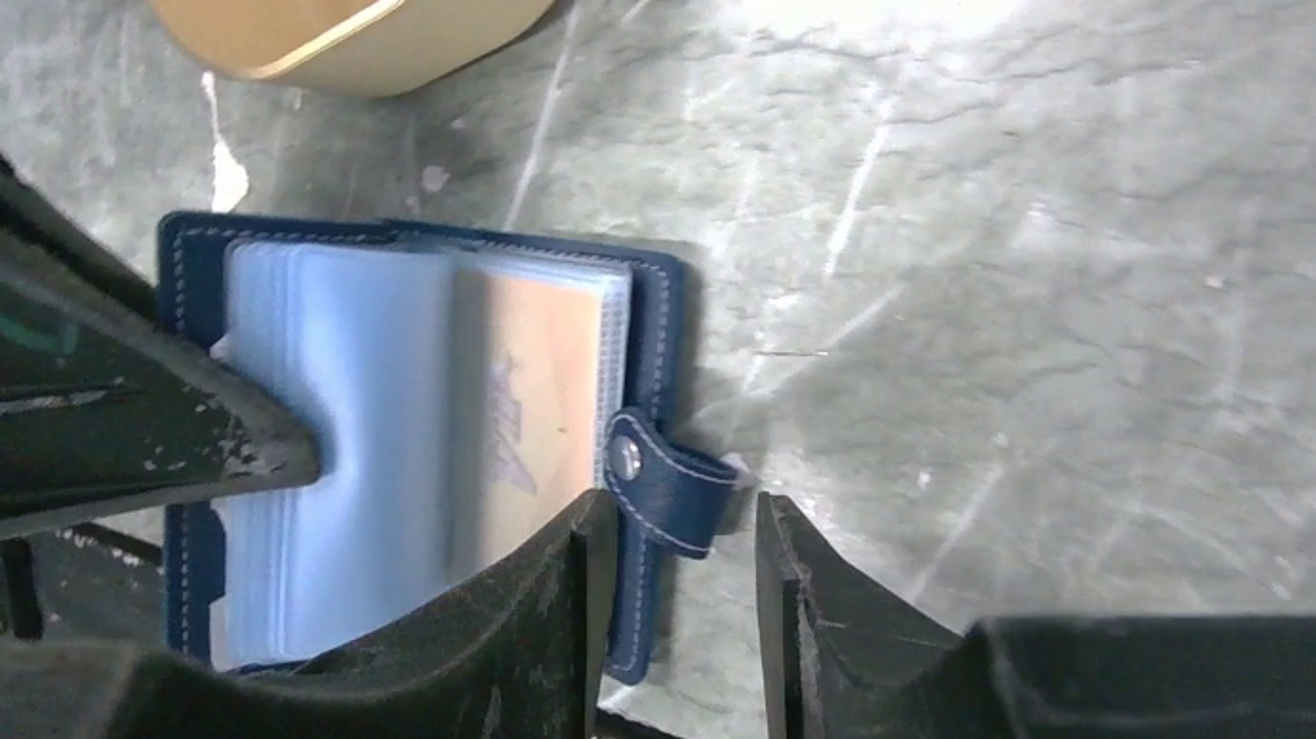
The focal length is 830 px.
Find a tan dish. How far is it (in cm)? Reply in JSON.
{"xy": [360, 27], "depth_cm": 15.5}
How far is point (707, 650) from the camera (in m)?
0.201
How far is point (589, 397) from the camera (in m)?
0.187
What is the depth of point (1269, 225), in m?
0.136
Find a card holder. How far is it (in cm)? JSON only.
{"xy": [669, 482], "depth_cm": 17.2}
